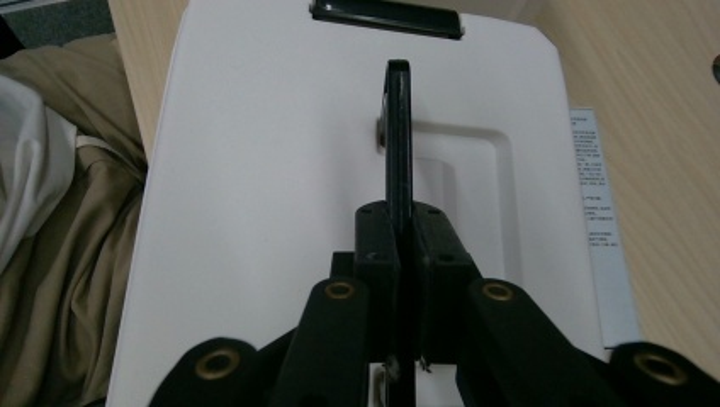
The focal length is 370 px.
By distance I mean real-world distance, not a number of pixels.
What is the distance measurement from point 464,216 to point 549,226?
0.031 meters

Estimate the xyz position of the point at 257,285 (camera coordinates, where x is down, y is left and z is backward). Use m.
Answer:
(0.024, 0.030, -0.108)

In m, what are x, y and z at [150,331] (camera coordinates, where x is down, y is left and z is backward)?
(0.035, 0.056, -0.098)

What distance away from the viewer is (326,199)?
0.416 ft

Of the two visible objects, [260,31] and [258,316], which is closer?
[258,316]

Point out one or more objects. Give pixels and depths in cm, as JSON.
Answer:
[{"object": "lid", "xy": [281, 185], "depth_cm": 12.5}]

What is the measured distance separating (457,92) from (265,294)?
0.375 feet

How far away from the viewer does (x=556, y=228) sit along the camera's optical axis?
0.138 metres

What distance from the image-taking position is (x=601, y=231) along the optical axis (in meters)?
0.196

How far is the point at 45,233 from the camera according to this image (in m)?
0.337

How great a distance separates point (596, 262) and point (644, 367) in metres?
0.164

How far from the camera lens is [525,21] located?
1.127 feet

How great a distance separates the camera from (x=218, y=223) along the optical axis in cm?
11.5

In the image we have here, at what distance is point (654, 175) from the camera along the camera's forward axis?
1.004ft

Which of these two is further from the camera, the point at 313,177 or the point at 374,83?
the point at 374,83

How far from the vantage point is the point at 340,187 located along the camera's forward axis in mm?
131

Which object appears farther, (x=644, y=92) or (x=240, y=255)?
(x=644, y=92)

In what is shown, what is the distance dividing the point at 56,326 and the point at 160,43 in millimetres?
263
